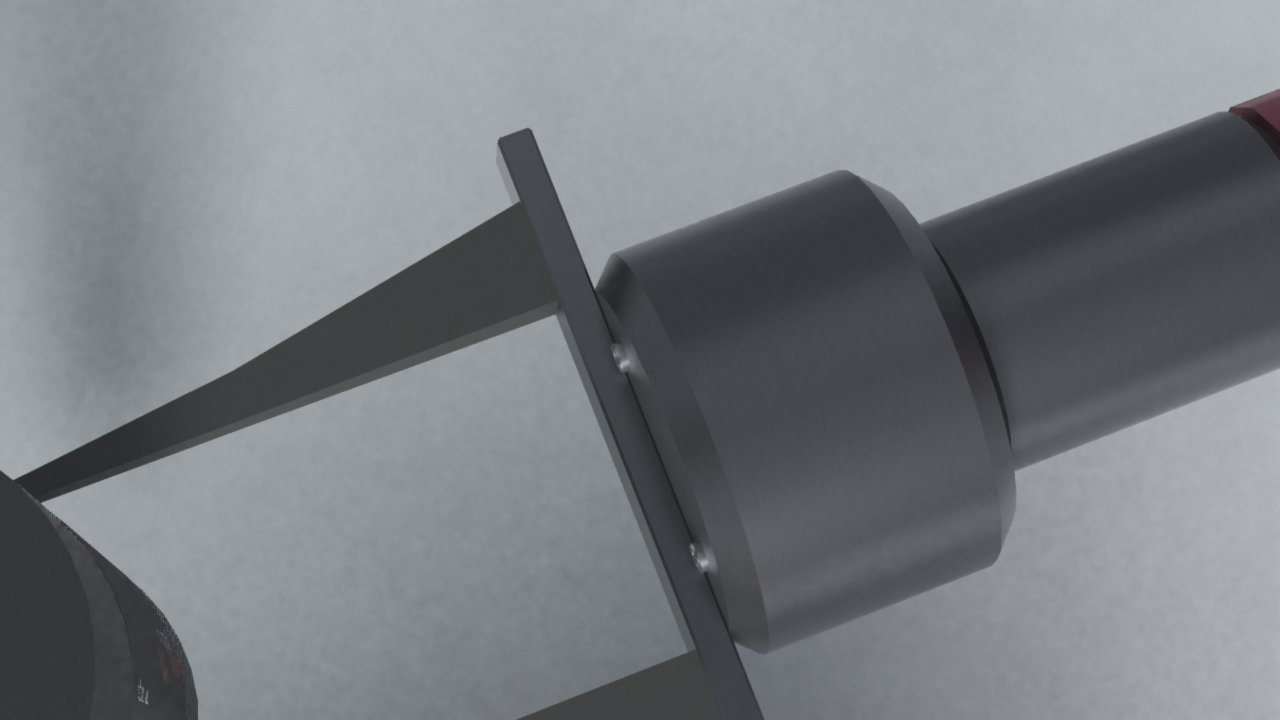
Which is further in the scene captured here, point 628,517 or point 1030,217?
point 628,517

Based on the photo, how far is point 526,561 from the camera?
2.037 ft

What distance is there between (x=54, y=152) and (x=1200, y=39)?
26.1 cm

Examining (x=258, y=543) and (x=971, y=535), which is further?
(x=258, y=543)

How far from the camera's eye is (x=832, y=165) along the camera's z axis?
62.9 cm

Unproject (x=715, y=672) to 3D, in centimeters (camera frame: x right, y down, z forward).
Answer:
(1.2, 4.9, 43.9)

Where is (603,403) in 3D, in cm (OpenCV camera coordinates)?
(-0.6, 0.7, 44.5)

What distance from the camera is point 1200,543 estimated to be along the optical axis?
0.621 m

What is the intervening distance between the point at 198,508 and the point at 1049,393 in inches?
9.68

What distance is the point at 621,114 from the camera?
2.068ft

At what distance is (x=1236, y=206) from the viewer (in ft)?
1.454

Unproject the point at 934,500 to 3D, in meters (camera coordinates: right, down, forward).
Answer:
(0.045, 0.022, 0.427)

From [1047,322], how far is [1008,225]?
0.018 meters

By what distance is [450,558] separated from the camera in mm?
621

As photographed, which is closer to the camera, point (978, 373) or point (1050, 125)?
point (978, 373)

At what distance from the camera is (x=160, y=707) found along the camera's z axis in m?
0.399

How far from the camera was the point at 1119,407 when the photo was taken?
1.467 ft

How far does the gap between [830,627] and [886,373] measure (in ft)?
0.159

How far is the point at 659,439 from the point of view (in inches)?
17.27

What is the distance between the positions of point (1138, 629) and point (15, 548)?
34.7 cm

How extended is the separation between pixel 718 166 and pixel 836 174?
0.181 meters
